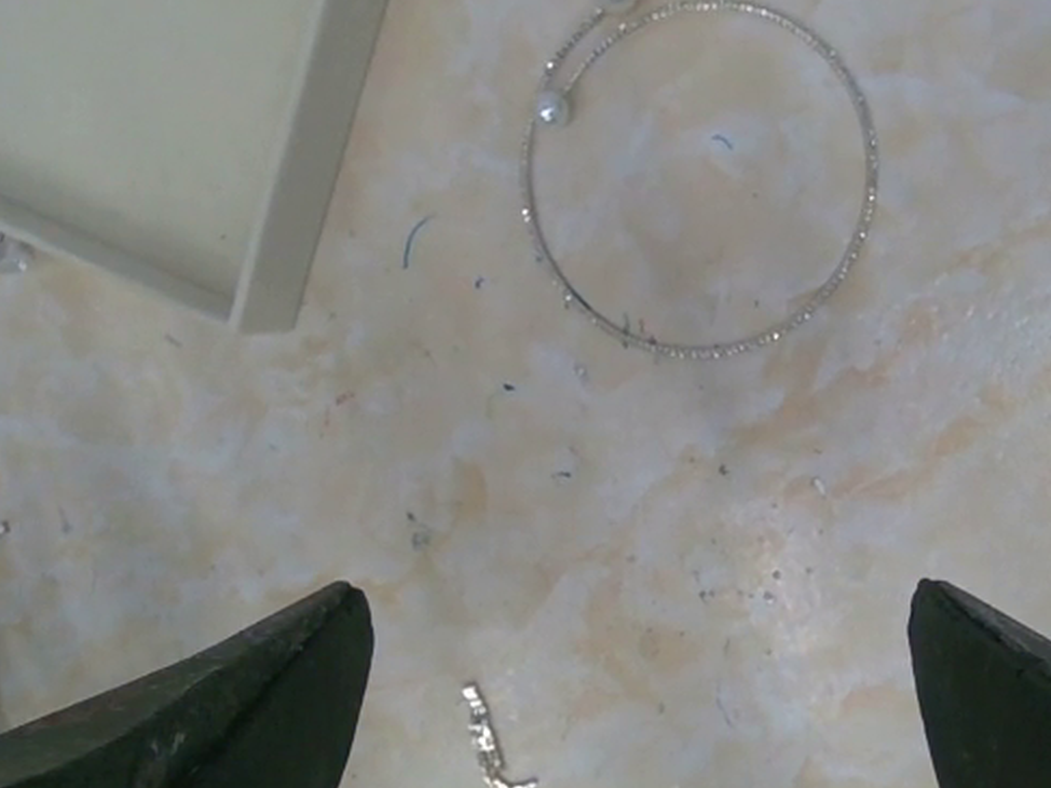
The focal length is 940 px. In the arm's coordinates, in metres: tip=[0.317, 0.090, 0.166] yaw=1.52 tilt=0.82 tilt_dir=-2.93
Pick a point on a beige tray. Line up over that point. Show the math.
Beige tray: pixel (106, 89)
Going straight down, the gripper lands at: (771, 498)
Error right in the picture ~ -0.238 m
Error up in the picture ~ 0.139 m
Picture right, in the arm's axes = (cos(yaw), sin(yaw)) = (cos(1.52), sin(1.52)) = (0.051, 0.999)
Picture up, in the arm's axes = (-sin(yaw), cos(yaw)) = (-0.999, 0.051)
Move = error right * picture right + error up * picture up = -0.238 * (0.051, 0.999) + 0.139 * (-0.999, 0.051) = (-0.151, -0.231) m
Target = tip + move = (0.317, 0.090) + (-0.151, -0.231) = (0.166, -0.141) m
Length of the move = sqrt((-0.151)**2 + (-0.231)**2) = 0.276 m
Lined up already (within 0.02 m)? 0.276 >= 0.02, so no
